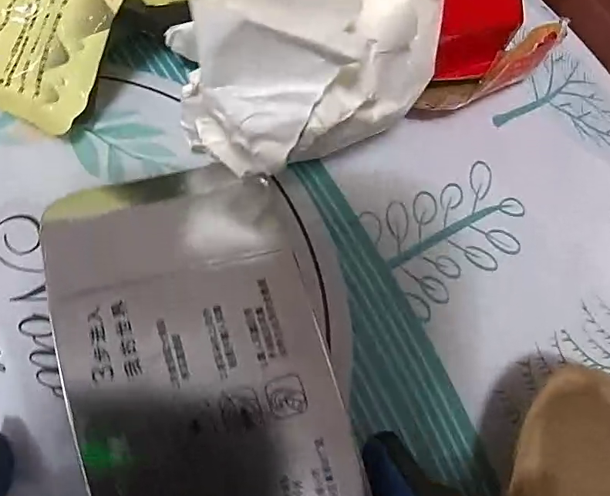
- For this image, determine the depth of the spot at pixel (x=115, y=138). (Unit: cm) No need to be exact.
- Approximately 16 centimeters.
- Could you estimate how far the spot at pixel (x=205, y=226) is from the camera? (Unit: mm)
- Approximately 126 millimeters.
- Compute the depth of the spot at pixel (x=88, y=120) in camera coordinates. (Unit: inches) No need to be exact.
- Approximately 6 inches.
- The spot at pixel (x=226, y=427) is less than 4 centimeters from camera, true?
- Nope.
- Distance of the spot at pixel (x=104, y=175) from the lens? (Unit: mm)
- Approximately 152 millimeters.
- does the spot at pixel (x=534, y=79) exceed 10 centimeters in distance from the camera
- Yep.
